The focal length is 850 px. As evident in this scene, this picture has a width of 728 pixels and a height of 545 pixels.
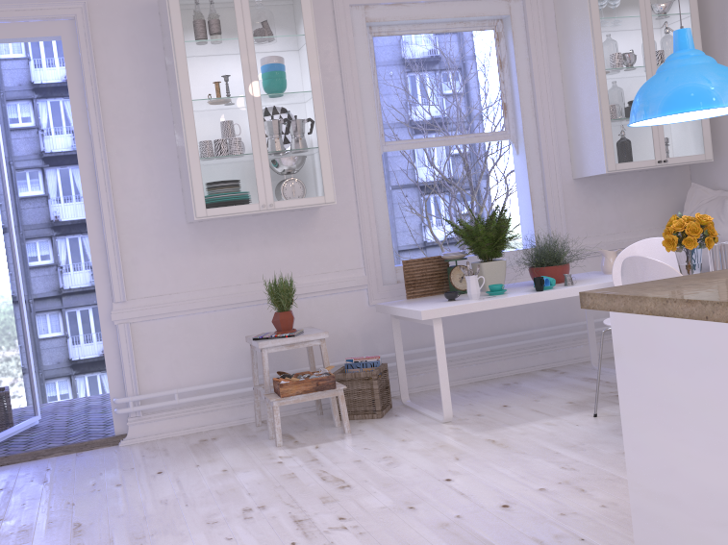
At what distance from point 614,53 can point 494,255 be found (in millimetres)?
1582

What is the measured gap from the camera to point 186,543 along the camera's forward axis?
3.15 meters

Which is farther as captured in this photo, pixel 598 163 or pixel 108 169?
pixel 598 163

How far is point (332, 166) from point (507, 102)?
1.57 meters

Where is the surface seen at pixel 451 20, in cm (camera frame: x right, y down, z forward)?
(58, -167, 566)

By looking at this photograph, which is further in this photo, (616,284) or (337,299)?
(337,299)

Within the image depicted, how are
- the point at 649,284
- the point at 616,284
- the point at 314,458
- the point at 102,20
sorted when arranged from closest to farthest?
the point at 649,284 → the point at 314,458 → the point at 616,284 → the point at 102,20

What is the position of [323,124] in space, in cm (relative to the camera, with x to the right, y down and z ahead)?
(-23, -85, 488)

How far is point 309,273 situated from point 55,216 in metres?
3.74

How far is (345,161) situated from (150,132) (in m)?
1.20

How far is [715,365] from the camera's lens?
1.85m

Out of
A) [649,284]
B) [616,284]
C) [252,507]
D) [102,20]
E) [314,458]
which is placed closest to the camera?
[649,284]

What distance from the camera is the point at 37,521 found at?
363cm

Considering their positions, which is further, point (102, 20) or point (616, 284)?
point (102, 20)

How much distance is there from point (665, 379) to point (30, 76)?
7286 millimetres

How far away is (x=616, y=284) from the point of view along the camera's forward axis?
15.0 feet

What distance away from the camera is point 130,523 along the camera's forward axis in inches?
136

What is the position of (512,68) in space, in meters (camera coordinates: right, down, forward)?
(1.00, -1.38, 5.79)

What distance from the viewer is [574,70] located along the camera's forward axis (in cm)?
565

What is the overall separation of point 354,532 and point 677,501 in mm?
1359

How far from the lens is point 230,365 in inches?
202

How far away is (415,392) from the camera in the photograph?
5.42m

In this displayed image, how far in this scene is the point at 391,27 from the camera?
219 inches
